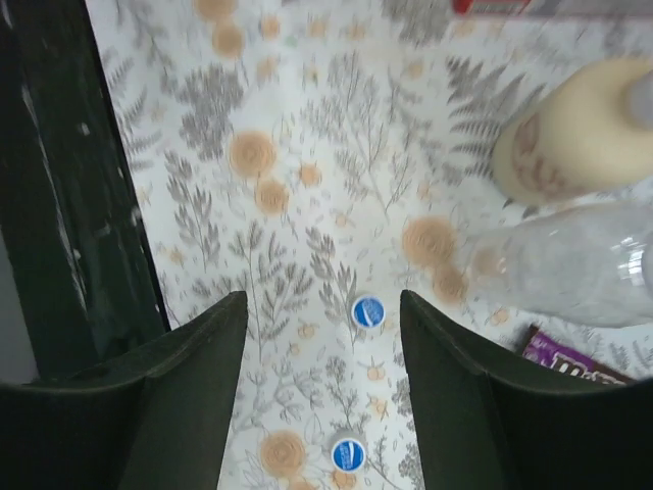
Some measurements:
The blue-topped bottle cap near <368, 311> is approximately 1.1 in in width.
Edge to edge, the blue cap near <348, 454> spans 1.1 in.
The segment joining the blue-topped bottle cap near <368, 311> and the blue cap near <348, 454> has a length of 4.7 in.
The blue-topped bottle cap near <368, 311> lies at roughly 13.0 in from the camera.
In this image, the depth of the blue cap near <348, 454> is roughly 12.9 in.
